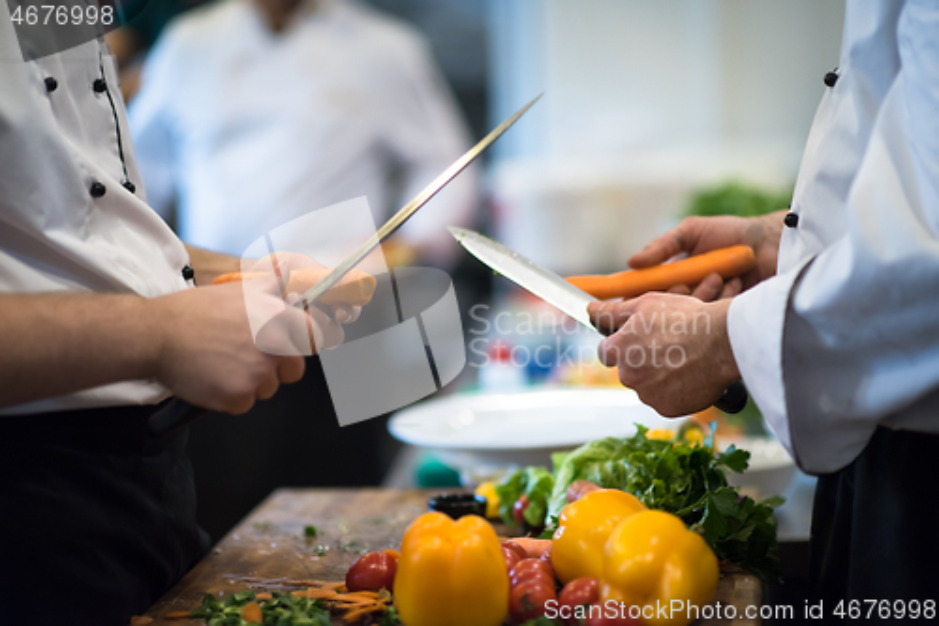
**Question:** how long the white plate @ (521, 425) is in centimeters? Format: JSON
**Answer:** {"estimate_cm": 29}

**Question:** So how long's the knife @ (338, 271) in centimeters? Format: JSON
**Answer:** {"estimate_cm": 35}

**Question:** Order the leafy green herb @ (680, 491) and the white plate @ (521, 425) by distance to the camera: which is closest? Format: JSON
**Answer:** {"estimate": "leafy green herb"}

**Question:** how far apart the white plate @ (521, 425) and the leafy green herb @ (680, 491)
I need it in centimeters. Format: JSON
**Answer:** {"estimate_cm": 40}

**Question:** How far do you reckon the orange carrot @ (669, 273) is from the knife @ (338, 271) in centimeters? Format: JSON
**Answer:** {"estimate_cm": 31}

